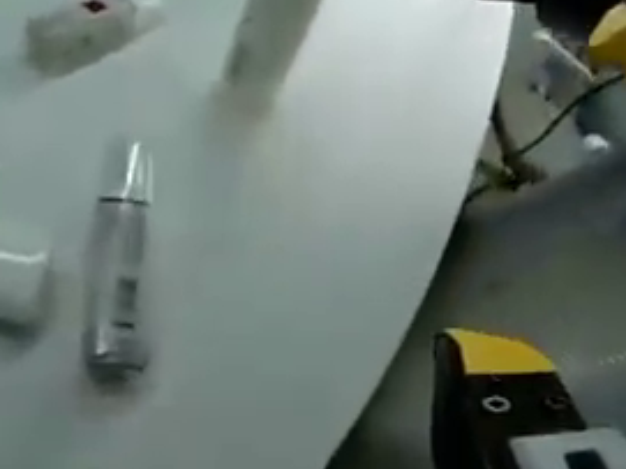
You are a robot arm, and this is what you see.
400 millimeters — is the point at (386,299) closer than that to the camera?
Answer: yep
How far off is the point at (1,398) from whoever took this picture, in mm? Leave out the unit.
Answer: 174
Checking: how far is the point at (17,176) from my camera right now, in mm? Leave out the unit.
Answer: 229
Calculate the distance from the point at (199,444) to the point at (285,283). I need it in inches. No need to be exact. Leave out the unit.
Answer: 4
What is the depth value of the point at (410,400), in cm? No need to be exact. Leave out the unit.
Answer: 28
